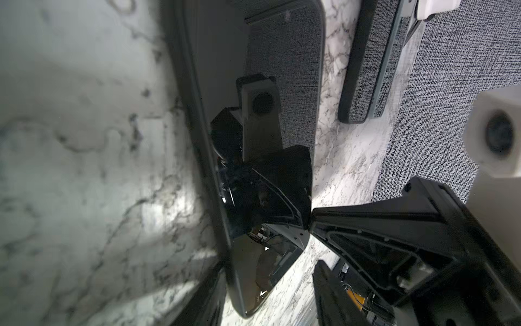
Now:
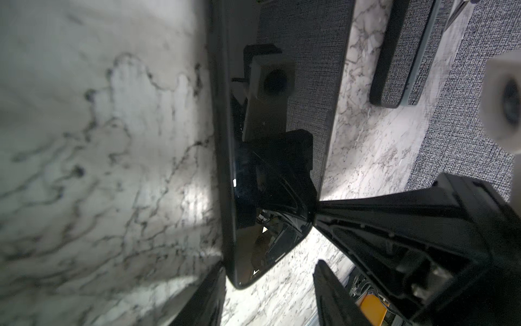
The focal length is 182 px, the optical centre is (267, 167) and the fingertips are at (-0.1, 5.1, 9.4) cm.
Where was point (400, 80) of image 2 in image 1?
[365, 95]
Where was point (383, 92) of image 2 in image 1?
[350, 110]
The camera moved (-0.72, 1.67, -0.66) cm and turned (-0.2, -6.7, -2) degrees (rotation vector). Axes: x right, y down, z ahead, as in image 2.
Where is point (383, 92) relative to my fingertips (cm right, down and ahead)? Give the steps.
Same point in image 1: (350, 110)
Lens distortion: small
Without the rotation = (350, 110) rotated by (0.2, 6.7, 2) degrees = (380, 109)
Parallax in y = 109 - 92 = 17 px
Pixels from centre = 109 - 167 = -58 px
Depth = (focal length * move down - pixels from centre * move ahead) / parallax = (182 * 1.67 - (-58) * (-0.66)) / 17 = (303.94 - 38.28) / 17 = 265.66 / 17 = 15.6 cm
Right of the camera: about 9.9 cm
Down from the camera: about -6.0 cm
From the fingertips = (right, down, depth) - fingertips = (9.9, -6.0, 15.6) - (-0.1, 5.1, 9.4) = (10.0, -11.1, 6.2) cm
If I closed now, would that point be between the fingertips? no
